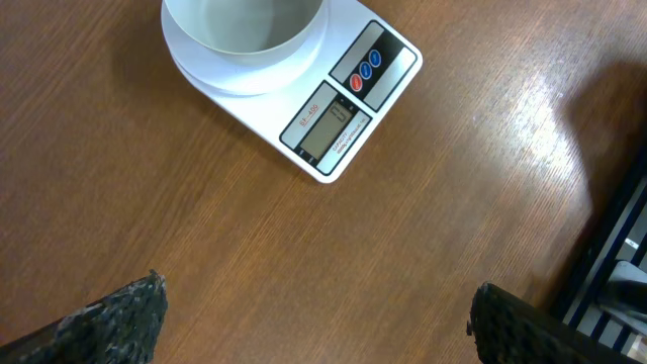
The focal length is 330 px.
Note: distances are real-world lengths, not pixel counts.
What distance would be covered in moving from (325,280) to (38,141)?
296mm

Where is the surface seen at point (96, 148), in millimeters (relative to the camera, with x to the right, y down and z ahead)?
(-212, -32, 303)

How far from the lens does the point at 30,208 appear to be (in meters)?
0.296

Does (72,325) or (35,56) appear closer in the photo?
(72,325)

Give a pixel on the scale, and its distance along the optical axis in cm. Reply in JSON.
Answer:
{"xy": [334, 111], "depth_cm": 29.2}

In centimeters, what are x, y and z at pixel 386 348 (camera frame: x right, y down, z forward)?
(5.6, 14.7, 28.9)

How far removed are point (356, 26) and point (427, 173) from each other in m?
0.149

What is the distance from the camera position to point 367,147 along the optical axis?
0.308 metres

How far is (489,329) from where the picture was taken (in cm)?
8.9

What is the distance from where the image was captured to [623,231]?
0.291m

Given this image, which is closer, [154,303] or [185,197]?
[154,303]

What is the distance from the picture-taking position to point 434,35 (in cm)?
32.1

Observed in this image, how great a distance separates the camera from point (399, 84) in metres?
0.300

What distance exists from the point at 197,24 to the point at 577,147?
36.2cm

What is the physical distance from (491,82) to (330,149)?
174 millimetres

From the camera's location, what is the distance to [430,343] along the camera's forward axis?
0.291 m

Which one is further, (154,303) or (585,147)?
(585,147)

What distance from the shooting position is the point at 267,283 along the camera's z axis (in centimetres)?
29.3
